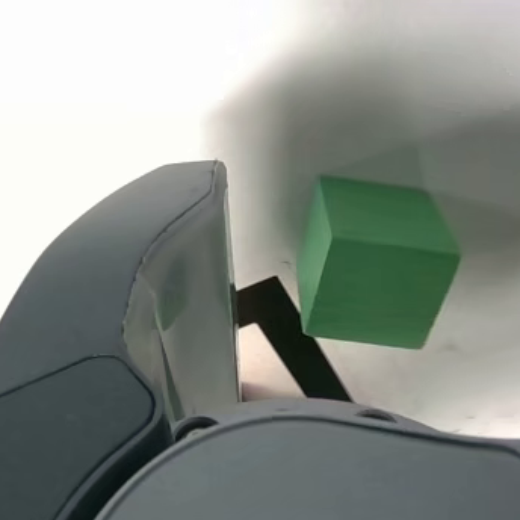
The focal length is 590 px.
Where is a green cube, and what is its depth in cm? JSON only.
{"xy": [375, 263], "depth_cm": 17.4}
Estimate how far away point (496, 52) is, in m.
0.179
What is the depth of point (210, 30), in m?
0.180
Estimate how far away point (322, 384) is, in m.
0.259
